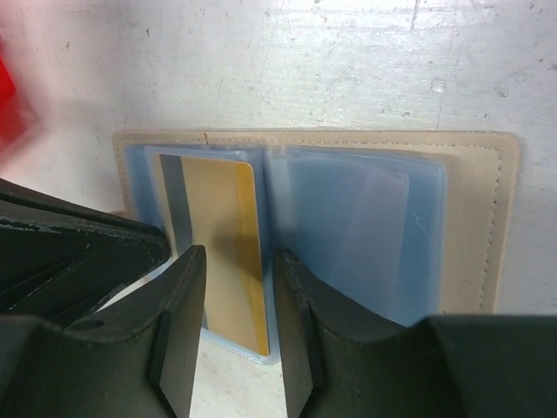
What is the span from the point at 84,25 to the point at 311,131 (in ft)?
0.382

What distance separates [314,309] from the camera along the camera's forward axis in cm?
8.4

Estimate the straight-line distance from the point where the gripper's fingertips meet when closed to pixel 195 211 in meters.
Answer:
0.027

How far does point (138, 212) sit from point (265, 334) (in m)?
0.084

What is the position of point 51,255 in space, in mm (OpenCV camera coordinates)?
(-85, 17, 134)

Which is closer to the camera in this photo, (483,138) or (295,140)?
(483,138)

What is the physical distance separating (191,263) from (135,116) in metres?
0.084

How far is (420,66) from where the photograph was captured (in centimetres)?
10.6

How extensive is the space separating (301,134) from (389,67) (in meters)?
0.034

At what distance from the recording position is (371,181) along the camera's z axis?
121mm

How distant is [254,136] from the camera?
0.454 ft

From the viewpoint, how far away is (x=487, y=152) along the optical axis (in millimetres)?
106

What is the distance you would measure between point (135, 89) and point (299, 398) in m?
0.139

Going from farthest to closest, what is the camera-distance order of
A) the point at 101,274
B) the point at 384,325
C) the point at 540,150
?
the point at 101,274, the point at 540,150, the point at 384,325

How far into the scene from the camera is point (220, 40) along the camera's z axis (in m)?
0.132

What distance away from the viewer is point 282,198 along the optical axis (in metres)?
0.140

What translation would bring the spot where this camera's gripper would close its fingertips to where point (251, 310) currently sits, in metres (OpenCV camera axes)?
(0.005, 0.025, 0.011)

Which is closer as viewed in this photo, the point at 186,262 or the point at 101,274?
the point at 186,262

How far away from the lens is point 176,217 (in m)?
0.166

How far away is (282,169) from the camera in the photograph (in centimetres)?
13.6

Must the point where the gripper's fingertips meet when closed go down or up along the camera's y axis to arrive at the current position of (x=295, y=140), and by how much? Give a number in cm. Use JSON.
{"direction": "up", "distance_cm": 4.2}

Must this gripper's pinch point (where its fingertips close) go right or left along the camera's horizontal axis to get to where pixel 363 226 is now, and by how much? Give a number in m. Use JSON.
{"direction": "right", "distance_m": 0.044}

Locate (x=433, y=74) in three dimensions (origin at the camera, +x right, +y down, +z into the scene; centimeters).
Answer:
(4.2, -3.6, 10.5)

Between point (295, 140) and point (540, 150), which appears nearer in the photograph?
point (540, 150)

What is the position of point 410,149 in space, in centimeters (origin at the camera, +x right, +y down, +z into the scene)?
(3.9, -1.8, 11.5)

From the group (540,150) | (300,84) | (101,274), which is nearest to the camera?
(540,150)

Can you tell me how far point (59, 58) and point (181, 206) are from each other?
0.327 feet
